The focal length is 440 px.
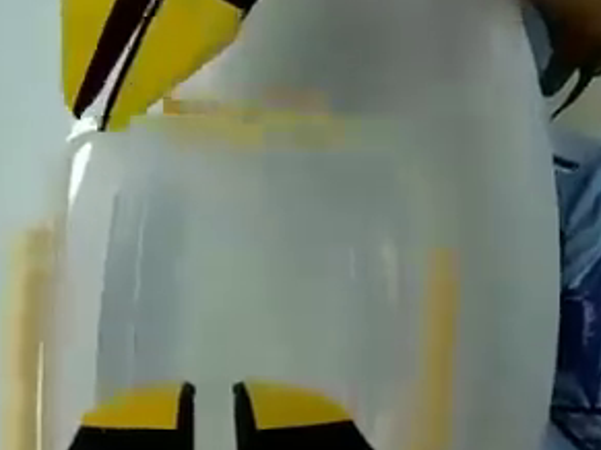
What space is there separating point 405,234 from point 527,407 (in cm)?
14.3

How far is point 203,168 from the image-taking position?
0.21 m

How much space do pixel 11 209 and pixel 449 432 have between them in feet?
0.89

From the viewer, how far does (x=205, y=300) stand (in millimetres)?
205

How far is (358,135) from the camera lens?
232 millimetres

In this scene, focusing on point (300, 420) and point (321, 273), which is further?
point (321, 273)

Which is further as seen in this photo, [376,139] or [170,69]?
[376,139]

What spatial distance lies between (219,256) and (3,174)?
0.414 ft

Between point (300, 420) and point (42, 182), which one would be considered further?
point (42, 182)

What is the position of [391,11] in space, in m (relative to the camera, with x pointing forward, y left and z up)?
(0.251, -0.063, 0.133)

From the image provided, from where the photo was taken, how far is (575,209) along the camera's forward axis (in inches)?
13.73

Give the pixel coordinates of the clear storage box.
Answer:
(248, 306)

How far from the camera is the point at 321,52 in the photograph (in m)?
0.24

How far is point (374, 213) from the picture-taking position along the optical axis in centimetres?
22.8

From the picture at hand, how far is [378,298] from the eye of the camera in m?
0.22

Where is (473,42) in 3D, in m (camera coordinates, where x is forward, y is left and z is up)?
(0.260, -0.123, 0.117)

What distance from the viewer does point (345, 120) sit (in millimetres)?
232
